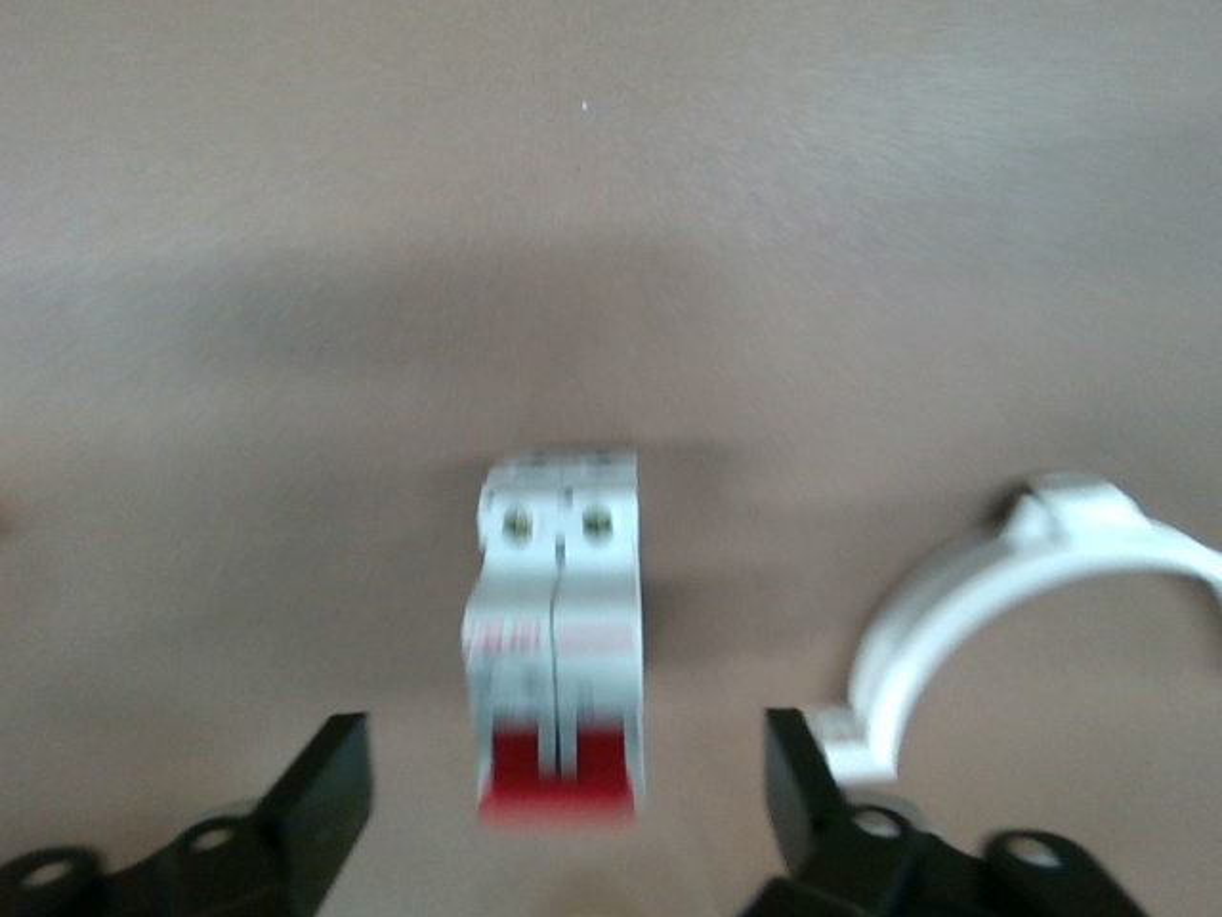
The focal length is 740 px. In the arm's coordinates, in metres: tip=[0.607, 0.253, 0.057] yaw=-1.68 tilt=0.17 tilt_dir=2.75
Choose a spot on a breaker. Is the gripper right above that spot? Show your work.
Breaker: pixel (556, 633)
Spot straight below the gripper: (567, 730)
Error right in the picture ≈ -0.001 m
Error up in the picture ≈ 0.029 m
Picture right, in the arm's axes = (cos(yaw), sin(yaw)) = (cos(-1.68), sin(-1.68)) = (-0.109, -0.994)
Picture up, in the arm's axes = (-sin(yaw), cos(yaw)) = (0.994, -0.109)
Move = error right × picture right + error up × picture up = -0.001 × (-0.109, -0.994) + 0.029 × (0.994, -0.109) = (0.029, -0.002) m
Target = tip + move = (0.607, 0.253) + (0.029, -0.002) = (0.636, 0.251) m
Distance to move = √(0.029² + (-0.002)²) = 0.029 m
Lined up (within 0.02 m)? 0.029 ≥ 0.02, so no
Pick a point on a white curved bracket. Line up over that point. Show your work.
White curved bracket: pixel (993, 593)
Spot straight below the gripper: (567, 730)
Error right in the picture ≈ 0.109 m
Error up in the picture ≈ 0.016 m
Picture right, in the arm's axes = (cos(yaw), sin(yaw)) = (cos(-1.68), sin(-1.68)) = (-0.109, -0.994)
Picture up, in the arm's axes = (-sin(yaw), cos(yaw)) = (0.994, -0.109)
Move = error right × picture right + error up × picture up = 0.109 × (-0.109, -0.994) + 0.016 × (0.994, -0.109) = (0.004, -0.110) m
Target = tip + move = (0.607, 0.253) + (0.004, -0.110) = (0.611, 0.143) m
Distance to move = √(0.004² + (-0.110)²) = 0.110 m
Lined up before the move (within 0.02 m)? 0.110 ≥ 0.02, so no
